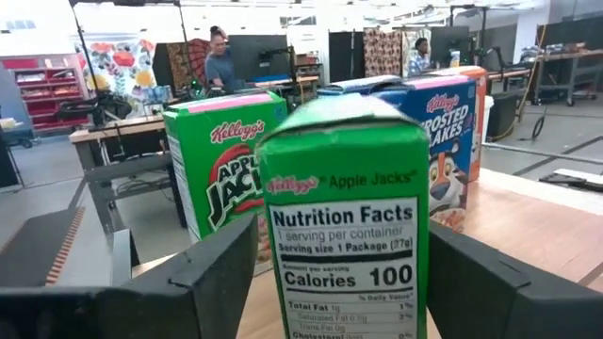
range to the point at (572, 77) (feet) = 15
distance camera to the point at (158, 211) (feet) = 9
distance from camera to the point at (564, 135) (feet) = 12
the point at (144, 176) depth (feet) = 9
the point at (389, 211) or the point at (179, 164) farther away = point at (179, 164)
